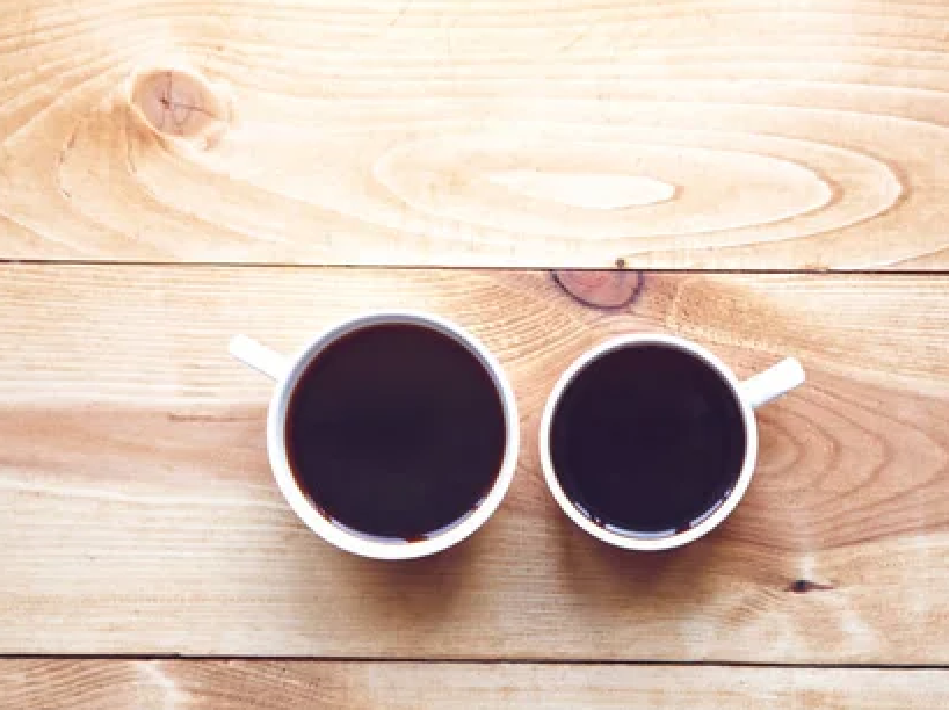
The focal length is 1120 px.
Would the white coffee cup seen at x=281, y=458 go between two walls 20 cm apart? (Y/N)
Y.
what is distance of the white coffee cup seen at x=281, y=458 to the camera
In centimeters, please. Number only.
37.9
